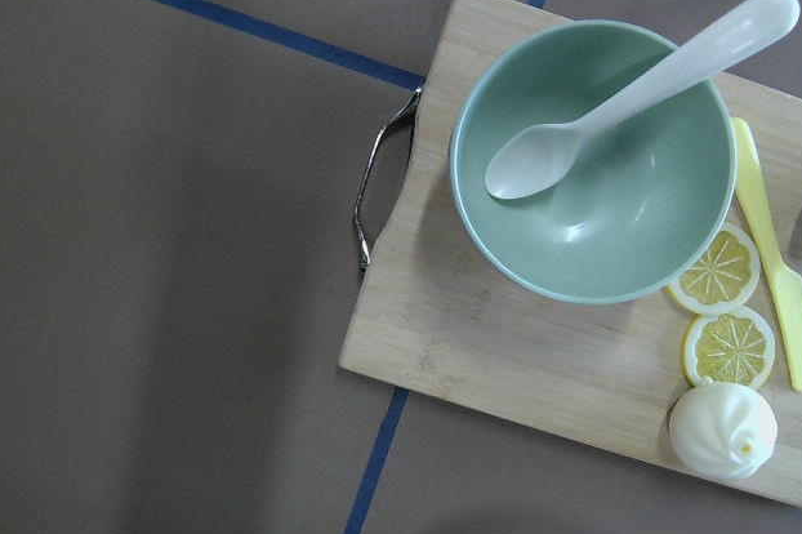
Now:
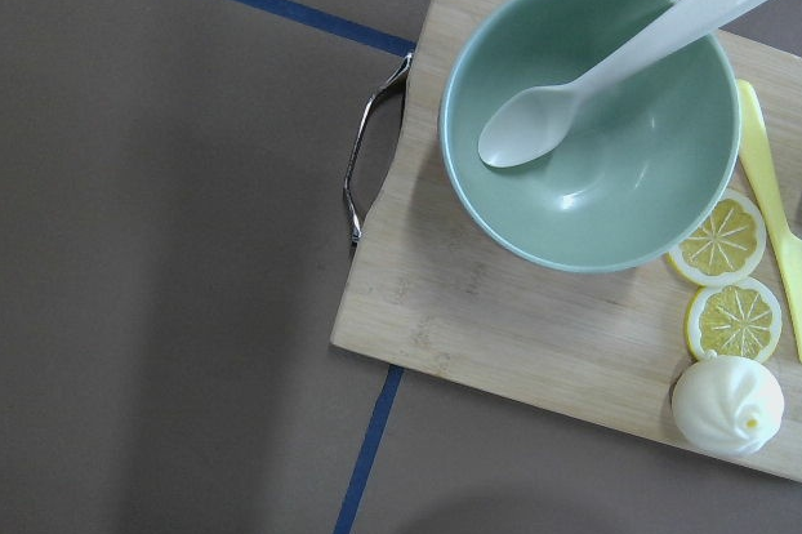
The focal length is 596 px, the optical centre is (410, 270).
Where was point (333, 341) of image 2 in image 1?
[341, 363]
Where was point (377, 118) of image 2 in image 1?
[386, 148]
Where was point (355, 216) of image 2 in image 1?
[364, 242]
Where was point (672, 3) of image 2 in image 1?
[672, 49]
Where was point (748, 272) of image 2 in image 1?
[743, 302]
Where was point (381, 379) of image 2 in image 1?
[386, 401]
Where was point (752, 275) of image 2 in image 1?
[746, 304]
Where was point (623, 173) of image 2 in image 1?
[623, 206]
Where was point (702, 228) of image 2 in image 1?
[699, 260]
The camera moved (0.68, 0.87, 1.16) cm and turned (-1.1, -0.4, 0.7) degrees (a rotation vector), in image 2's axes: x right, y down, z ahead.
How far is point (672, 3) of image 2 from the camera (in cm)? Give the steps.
Same point in image 1: (672, 49)
Lens distortion: small
Without the rotation = (672, 49) rotated by (1.1, 0.4, -0.7) degrees = (676, 32)
Disparity in y = 32 - 3 = 29 px
Pixels from centre = 32 - 270 = -238 px
Depth = (focal length * move down - pixels from centre * move ahead) / disparity = (596 * 0.87 - (-238) * 1.16) / 29 = (518.52 - (-276.08)) / 29 = 794.6 / 29 = 27.4 cm
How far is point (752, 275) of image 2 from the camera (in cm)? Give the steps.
Same point in image 1: (746, 304)
Lens distortion: small
Without the rotation = (746, 304) rotated by (1.1, 0.4, -0.7) degrees = (752, 289)
Disparity in y = 289 - 275 = 14 px
Pixels from centre = 289 - 270 = 19 px
Depth = (focal length * move down - pixels from centre * move ahead) / disparity = (596 * 0.87 - 19 * 1.16) / 14 = (518.52 - 22.04) / 14 = 496.48 / 14 = 35.5 cm
